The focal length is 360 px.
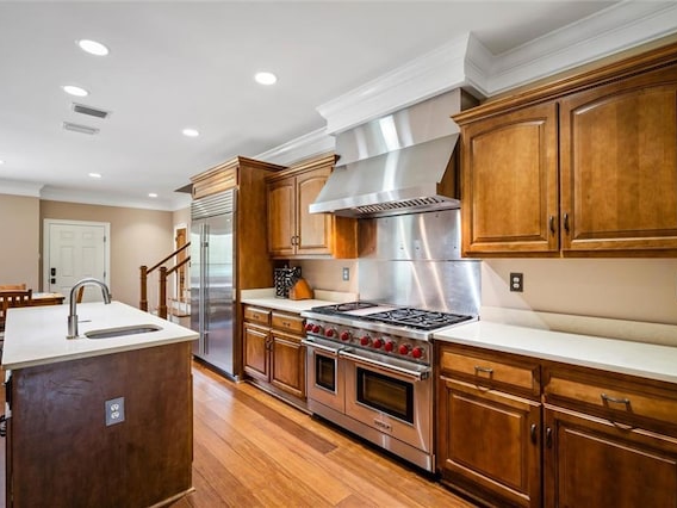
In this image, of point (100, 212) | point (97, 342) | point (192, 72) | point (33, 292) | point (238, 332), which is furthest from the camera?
point (100, 212)

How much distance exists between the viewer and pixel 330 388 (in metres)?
2.77

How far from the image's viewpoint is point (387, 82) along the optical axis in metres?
2.62

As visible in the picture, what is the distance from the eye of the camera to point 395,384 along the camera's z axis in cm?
231

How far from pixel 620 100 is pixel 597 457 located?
162 cm

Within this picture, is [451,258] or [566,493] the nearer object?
[566,493]

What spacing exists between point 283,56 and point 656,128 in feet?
6.79

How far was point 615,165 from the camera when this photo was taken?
1.70m

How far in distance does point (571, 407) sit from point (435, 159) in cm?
155

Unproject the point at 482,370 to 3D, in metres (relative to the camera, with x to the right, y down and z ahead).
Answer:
(0.76, 0.61, 1.88)

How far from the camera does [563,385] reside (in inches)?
64.1

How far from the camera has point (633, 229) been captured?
1656 millimetres

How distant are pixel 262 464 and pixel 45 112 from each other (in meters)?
3.53

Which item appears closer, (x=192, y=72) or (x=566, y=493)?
(x=566, y=493)

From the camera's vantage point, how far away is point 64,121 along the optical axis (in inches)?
136

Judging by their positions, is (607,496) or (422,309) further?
(422,309)

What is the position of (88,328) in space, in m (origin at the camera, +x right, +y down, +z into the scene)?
(-1.57, 0.47, 2.26)

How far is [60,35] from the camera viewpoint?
6.94ft

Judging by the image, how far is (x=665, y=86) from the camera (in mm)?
1574

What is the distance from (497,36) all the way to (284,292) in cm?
298

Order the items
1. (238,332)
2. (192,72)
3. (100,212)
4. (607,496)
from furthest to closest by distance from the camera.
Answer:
1. (100,212)
2. (238,332)
3. (192,72)
4. (607,496)

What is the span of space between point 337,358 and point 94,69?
2681 mm

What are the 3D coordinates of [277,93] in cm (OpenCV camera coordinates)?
(-49, -129, 287)
